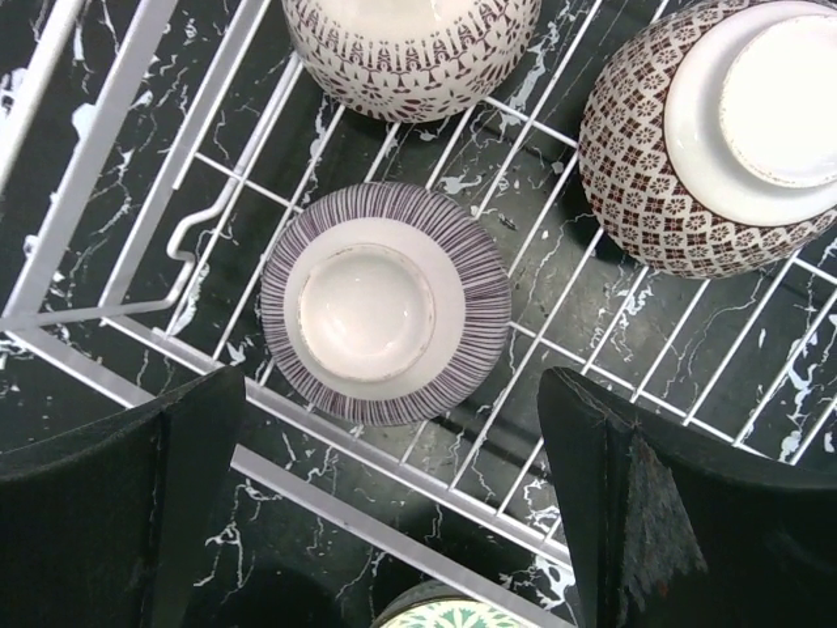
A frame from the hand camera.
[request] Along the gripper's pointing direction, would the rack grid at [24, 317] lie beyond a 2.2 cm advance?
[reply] yes
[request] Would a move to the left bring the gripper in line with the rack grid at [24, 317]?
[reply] yes
